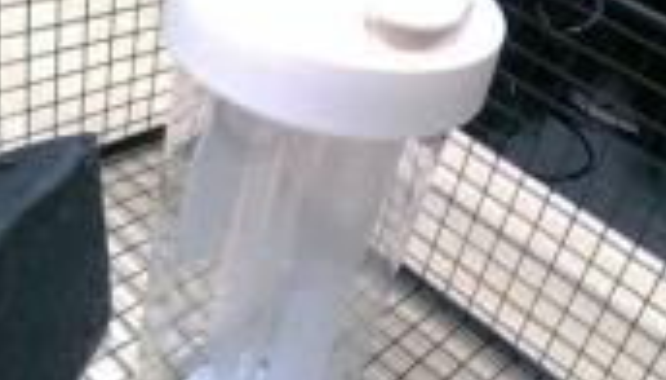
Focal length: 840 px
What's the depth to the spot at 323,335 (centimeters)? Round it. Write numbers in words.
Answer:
Twenty-four centimetres.
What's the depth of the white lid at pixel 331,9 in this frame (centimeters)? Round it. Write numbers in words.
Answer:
Eighteen centimetres.
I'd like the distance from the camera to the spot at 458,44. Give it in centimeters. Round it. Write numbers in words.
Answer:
Nineteen centimetres.
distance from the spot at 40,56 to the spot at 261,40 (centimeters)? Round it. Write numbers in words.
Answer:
Thirty-three centimetres.
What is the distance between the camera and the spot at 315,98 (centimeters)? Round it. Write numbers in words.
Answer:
Eighteen centimetres.
